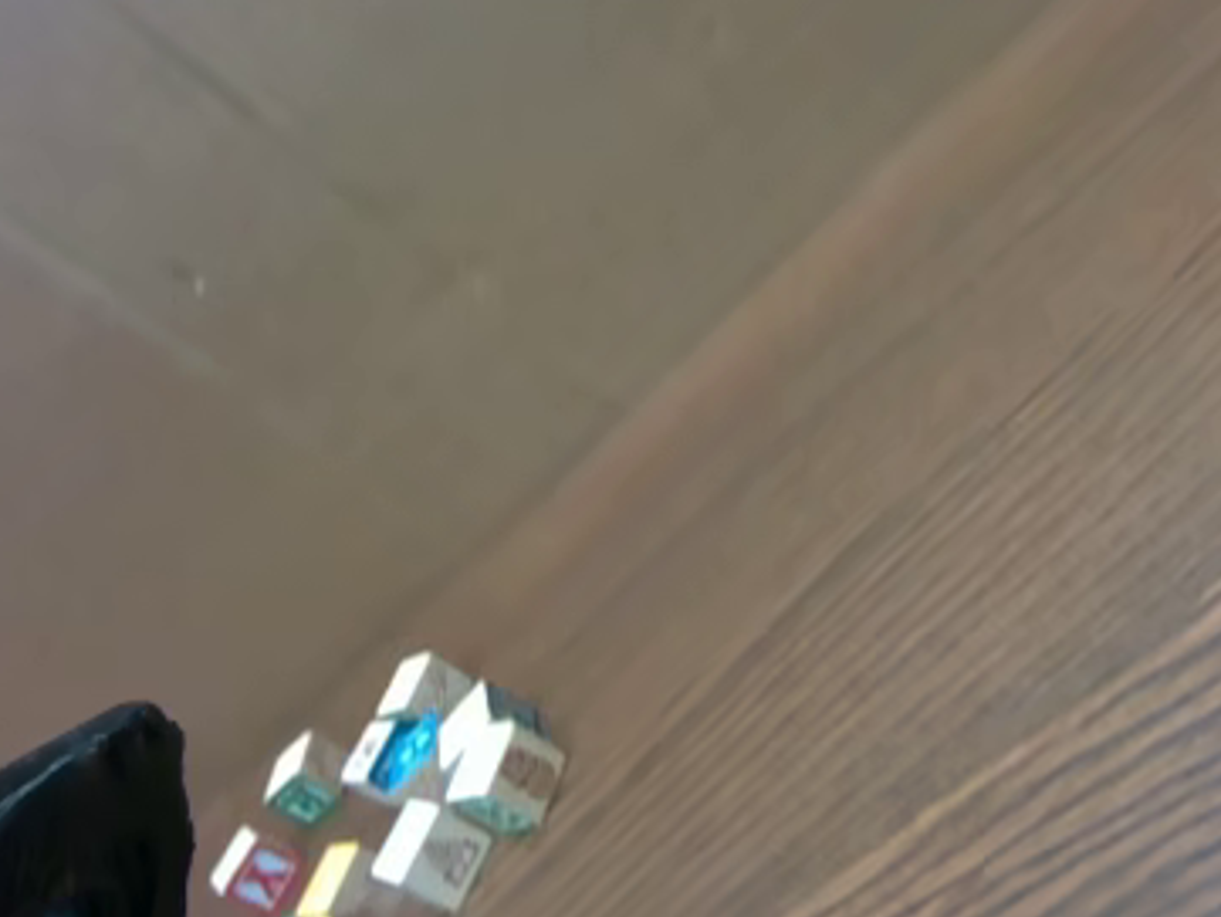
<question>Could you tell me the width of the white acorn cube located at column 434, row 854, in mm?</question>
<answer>That'd be about 39 millimetres.</answer>
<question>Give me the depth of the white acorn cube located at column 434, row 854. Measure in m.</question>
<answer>The camera is 0.428 metres from the white acorn cube located at column 434, row 854.</answer>
